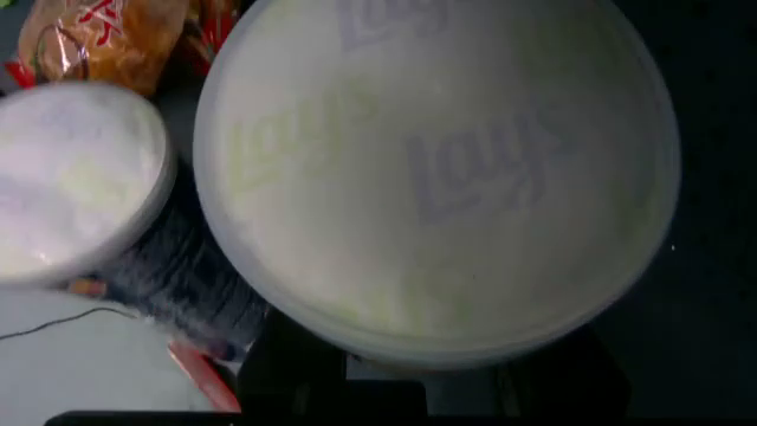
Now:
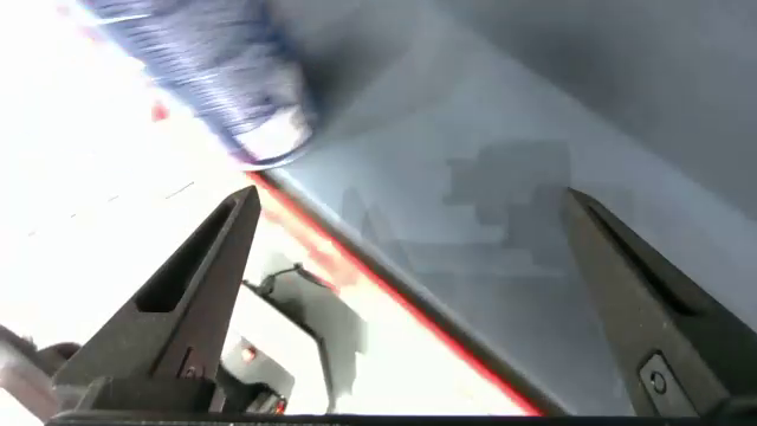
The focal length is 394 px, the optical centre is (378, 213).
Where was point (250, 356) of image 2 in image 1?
out of view
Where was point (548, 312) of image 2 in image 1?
out of view
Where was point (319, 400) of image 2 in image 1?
out of view
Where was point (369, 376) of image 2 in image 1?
out of view
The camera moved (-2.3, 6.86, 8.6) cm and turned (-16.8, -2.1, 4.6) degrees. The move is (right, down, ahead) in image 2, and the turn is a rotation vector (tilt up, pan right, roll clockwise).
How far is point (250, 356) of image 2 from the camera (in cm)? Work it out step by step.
Match in image 1: out of view, so can't triangulate
Depth: about 92.6 cm
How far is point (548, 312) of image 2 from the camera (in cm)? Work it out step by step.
Match in image 1: out of view, so can't triangulate
Depth: about 20.6 cm
